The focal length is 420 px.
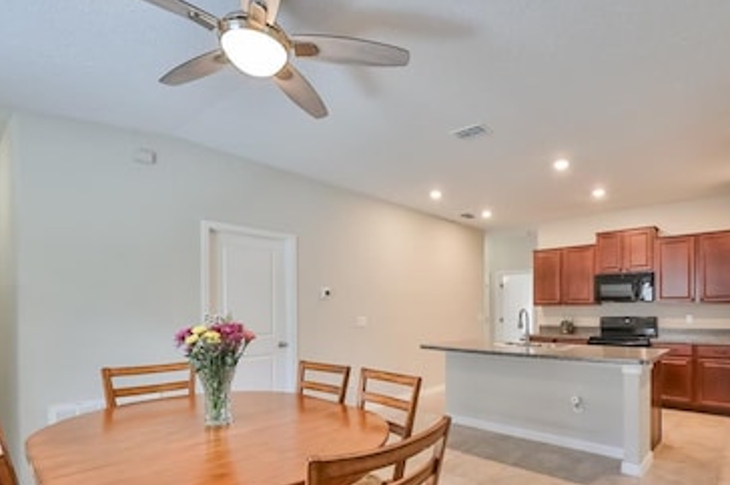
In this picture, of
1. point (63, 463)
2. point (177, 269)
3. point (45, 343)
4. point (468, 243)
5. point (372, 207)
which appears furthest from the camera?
point (468, 243)

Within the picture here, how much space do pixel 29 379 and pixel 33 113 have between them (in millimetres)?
1818

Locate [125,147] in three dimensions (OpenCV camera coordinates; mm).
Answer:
(-1751, -654, 3741)

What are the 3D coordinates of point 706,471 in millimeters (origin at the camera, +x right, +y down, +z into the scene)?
(2554, 1698, 2514)

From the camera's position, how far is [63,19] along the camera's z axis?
2.48m

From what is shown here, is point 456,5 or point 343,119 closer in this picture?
point 456,5

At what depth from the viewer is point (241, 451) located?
4.71 ft

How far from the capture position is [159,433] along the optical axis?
1706 mm

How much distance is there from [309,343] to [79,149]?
2.45 meters

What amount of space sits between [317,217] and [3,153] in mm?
2477

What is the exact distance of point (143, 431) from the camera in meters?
1.74

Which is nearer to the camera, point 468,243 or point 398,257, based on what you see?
point 398,257

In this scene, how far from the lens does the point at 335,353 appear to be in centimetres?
475

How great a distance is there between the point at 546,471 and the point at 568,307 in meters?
3.65

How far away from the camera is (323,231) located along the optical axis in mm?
4897

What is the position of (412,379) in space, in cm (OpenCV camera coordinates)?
(25, 68, 194)

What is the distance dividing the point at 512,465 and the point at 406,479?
95.0 inches

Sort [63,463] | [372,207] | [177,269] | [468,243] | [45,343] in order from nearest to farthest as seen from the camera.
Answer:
[63,463] < [45,343] < [177,269] < [372,207] < [468,243]

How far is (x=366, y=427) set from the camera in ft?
5.41

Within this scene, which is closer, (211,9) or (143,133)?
(211,9)

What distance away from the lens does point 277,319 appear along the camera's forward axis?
4410 mm

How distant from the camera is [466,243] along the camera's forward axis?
684cm

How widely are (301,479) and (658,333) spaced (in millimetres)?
5450
